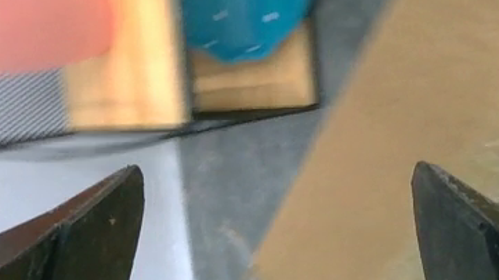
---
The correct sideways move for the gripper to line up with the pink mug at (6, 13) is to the left.
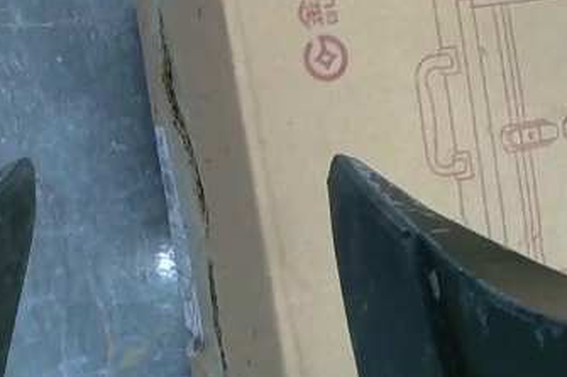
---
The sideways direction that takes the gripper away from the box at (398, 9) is left.
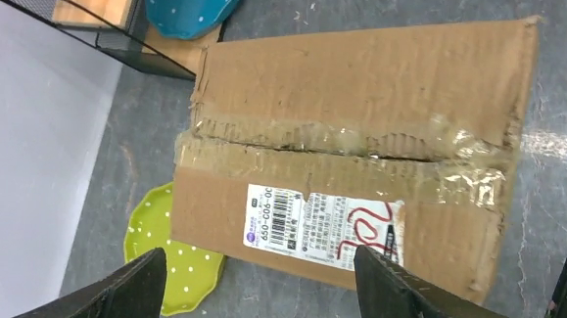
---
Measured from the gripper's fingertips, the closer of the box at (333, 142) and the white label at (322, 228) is the white label.
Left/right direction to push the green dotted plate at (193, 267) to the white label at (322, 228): right.
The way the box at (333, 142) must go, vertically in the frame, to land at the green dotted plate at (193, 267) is down.
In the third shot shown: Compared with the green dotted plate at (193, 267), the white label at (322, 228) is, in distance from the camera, closer.
